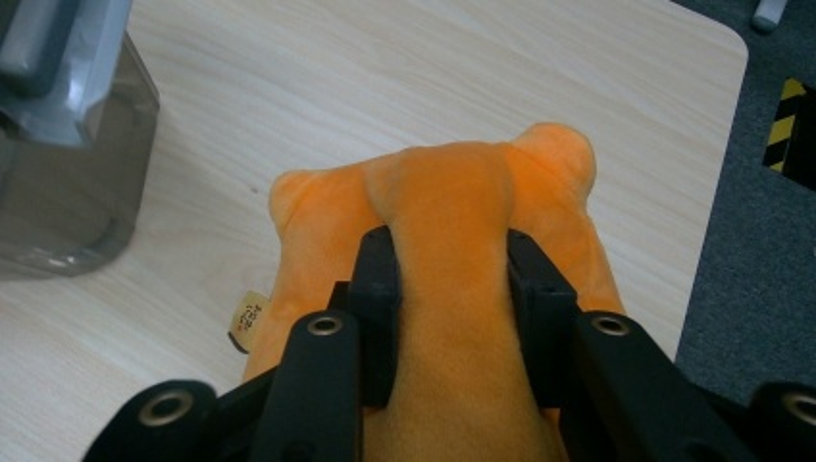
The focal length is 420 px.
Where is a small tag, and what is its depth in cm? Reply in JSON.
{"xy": [239, 333], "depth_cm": 20.8}
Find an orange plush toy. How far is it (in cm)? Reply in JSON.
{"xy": [451, 193], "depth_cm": 12.0}
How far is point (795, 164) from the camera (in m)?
1.047
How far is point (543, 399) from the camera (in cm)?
8.3
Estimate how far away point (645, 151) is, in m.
0.276
